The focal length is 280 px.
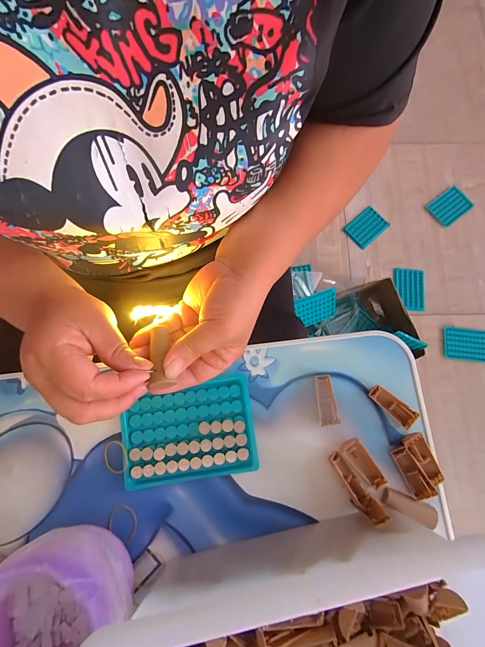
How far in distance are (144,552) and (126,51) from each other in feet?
1.267

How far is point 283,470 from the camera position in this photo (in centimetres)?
29.1

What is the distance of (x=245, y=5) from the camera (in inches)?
5.45

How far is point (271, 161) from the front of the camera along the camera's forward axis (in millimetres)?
198

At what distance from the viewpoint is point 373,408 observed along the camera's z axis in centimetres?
29.9

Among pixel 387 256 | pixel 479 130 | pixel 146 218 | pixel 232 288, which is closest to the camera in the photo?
pixel 146 218

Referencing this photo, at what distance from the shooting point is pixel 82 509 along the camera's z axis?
10.98 inches

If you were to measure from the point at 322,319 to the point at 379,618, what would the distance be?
1.976 ft

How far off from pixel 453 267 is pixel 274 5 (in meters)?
0.985

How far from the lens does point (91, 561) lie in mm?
211

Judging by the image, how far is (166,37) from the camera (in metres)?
0.150

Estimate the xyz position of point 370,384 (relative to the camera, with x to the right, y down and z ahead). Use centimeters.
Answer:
(13.5, 6.4, 30.0)

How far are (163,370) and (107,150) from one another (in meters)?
0.153

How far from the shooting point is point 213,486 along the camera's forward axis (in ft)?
0.929

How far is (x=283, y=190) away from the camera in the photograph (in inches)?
9.84

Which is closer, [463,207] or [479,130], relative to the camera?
[463,207]

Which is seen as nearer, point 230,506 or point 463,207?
point 230,506

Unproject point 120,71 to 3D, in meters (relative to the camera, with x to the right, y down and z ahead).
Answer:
(-0.068, -0.140, 0.158)

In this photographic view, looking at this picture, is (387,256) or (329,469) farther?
(387,256)

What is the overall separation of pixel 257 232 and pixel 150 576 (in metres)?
0.335

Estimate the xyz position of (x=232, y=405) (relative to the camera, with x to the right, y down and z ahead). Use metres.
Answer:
(-0.010, 0.085, 0.293)

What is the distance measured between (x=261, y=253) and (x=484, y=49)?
1554mm

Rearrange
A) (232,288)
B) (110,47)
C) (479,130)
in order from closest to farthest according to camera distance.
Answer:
1. (110,47)
2. (232,288)
3. (479,130)
